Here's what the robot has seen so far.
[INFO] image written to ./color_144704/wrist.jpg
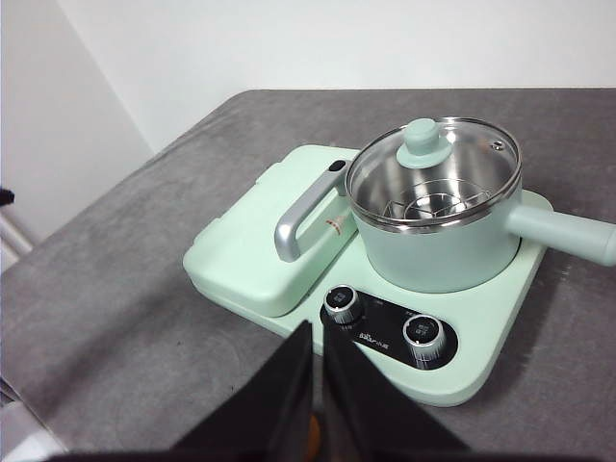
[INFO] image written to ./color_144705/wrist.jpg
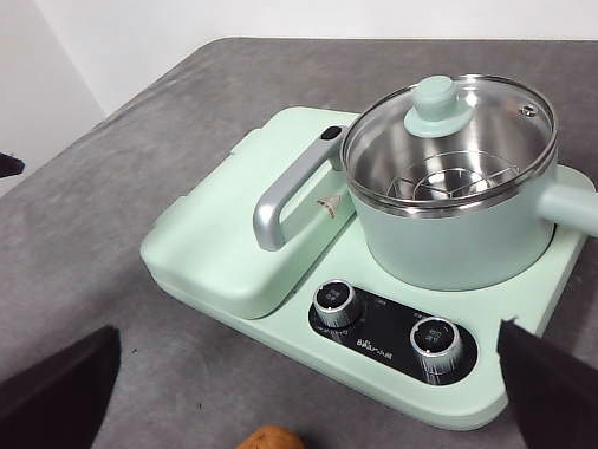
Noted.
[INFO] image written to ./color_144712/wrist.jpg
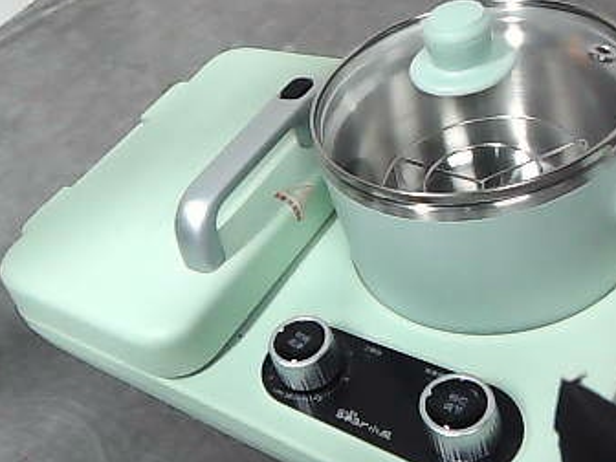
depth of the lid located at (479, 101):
39.7 cm.
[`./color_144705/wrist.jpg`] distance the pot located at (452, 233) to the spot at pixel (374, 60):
53.9 cm.
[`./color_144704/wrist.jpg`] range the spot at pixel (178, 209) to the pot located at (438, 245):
53.5 cm.
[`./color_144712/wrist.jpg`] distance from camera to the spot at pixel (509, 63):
38.8 cm.
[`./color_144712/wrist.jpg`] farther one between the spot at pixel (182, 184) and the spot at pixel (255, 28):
The spot at pixel (255, 28).
